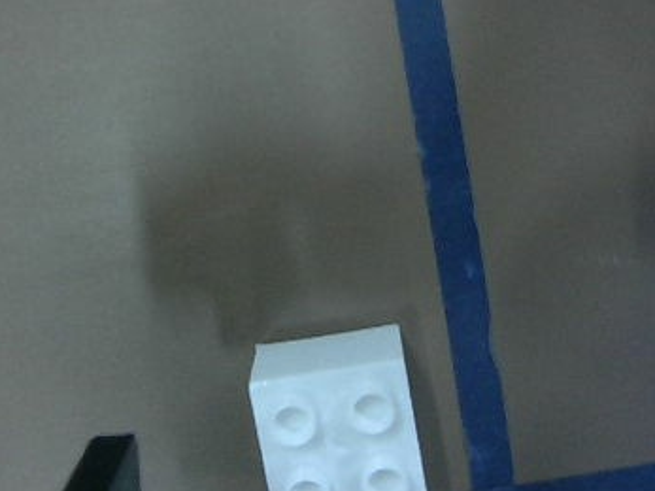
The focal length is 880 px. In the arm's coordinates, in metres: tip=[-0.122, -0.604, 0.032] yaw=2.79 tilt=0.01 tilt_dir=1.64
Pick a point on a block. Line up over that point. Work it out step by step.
Block: pixel (342, 423)
Spot straight below the gripper: (393, 412)
Error right in the image ≈ -0.011 m
Error up in the image ≈ -0.003 m
Image right, in the arm's axes = (cos(yaw), sin(yaw)) = (cos(2.79), sin(2.79)) = (-0.939, 0.344)
Image up, in the arm's axes = (-sin(yaw), cos(yaw)) = (-0.344, -0.939)
Move = error right · image right + error up · image up = -0.011 · (-0.939, 0.344) + (-0.003) · (-0.344, -0.939) = (0.011, -0.001) m
Target = tip + move = (-0.122, -0.604) + (0.011, -0.001) = (-0.111, -0.605) m
Length of the move = √(0.011² + (-0.001)²) = 0.011 m
Lined up before moving (within 0.02 m)? 0.011 < 0.02, so yes
